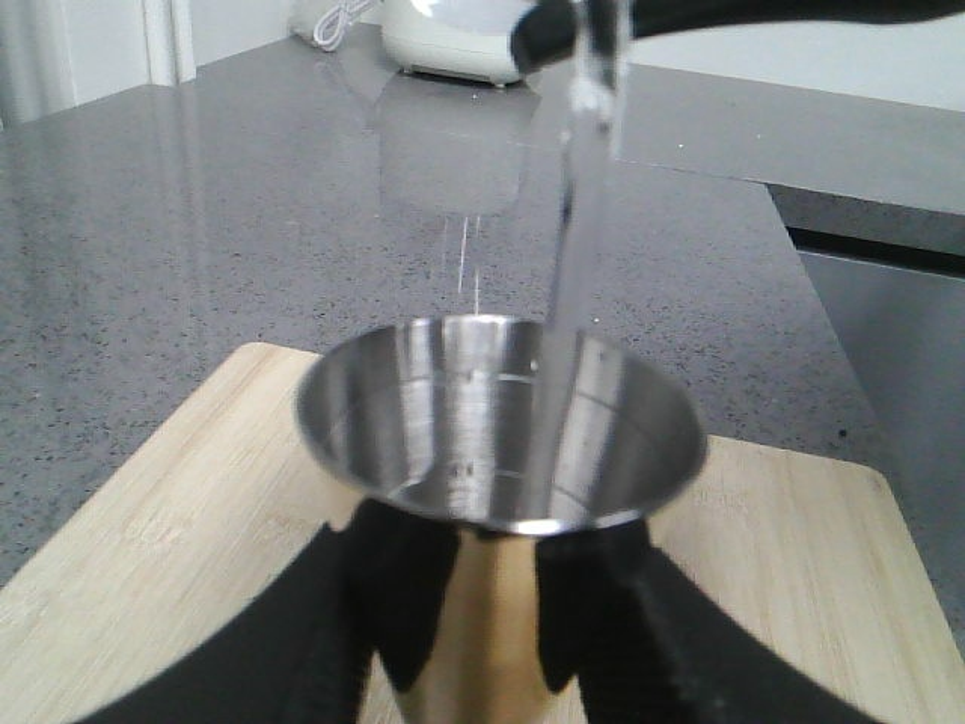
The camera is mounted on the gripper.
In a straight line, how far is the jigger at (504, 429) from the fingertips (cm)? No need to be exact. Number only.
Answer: 2
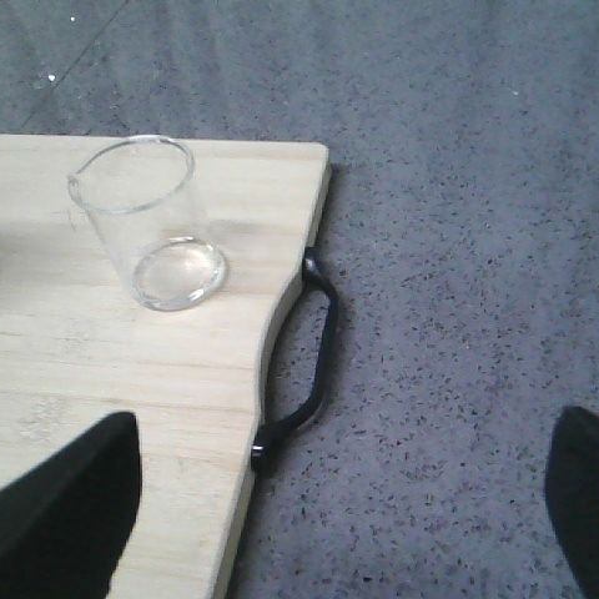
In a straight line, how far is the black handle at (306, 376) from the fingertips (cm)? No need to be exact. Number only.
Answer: 14
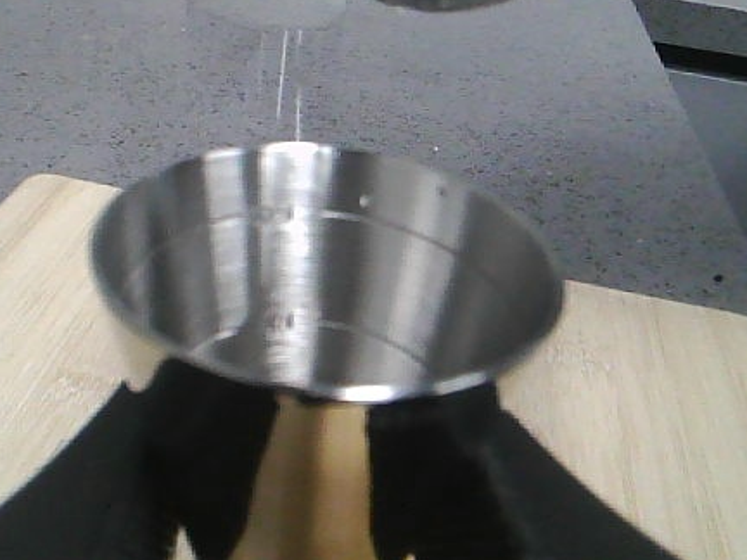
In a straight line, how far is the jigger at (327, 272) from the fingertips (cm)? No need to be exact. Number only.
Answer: 2
